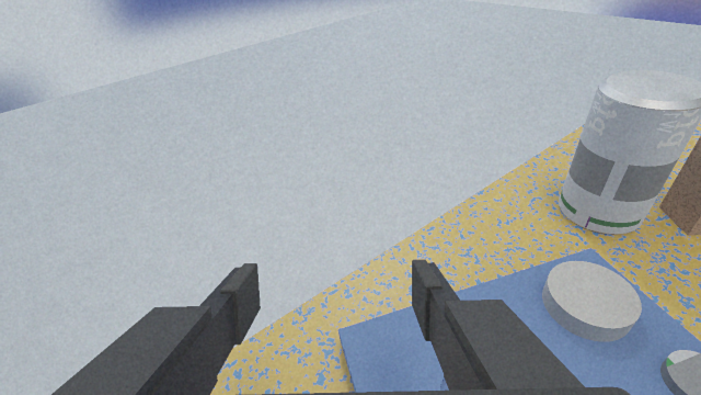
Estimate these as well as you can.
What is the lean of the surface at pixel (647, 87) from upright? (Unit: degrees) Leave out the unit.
90
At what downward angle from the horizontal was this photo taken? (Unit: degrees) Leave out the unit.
38
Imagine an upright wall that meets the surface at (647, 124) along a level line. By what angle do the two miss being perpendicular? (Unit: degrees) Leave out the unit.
90
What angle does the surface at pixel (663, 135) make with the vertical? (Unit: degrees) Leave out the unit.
0
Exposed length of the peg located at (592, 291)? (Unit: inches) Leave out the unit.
0.6
